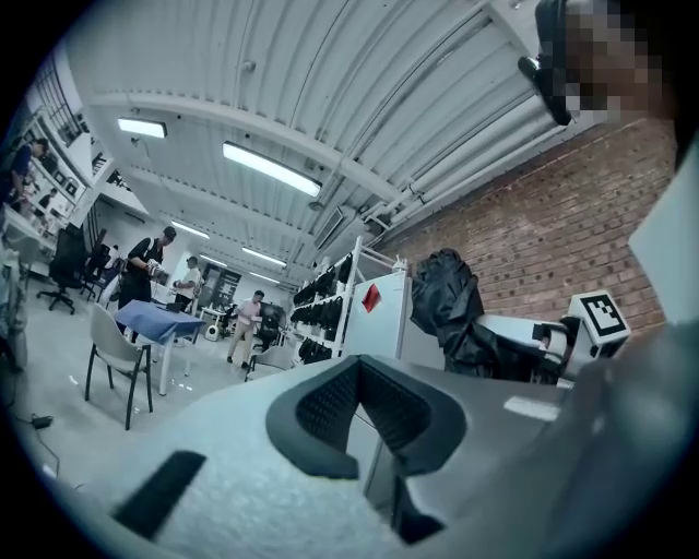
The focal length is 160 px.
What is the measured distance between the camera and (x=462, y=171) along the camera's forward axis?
1.12 metres

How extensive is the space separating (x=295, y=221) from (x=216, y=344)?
11.878 feet

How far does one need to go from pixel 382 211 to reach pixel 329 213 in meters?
1.10

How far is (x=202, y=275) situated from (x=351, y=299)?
548.7 centimetres

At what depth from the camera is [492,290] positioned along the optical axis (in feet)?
3.06

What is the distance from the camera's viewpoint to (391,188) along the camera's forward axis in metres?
1.82

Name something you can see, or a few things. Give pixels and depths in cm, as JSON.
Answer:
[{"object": "white cabinet", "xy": [377, 316], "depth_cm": 96.3}, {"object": "open rack", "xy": [323, 293], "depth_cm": 196.7}]

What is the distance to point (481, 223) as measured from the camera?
114.2 centimetres

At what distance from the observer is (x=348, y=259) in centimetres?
145.8

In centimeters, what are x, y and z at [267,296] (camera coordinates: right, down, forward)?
(-273.5, 60.8, 472.8)

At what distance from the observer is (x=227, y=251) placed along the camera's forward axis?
13.981ft

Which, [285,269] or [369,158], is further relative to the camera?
[285,269]

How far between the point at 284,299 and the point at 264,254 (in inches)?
67.67

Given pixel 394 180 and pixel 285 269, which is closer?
pixel 394 180

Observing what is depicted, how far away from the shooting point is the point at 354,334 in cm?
110.1

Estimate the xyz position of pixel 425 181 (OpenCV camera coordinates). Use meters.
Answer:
(0.640, -0.872, 1.319)

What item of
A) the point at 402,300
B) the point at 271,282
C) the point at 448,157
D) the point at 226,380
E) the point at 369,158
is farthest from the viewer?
the point at 271,282

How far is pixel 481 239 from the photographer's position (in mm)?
1111
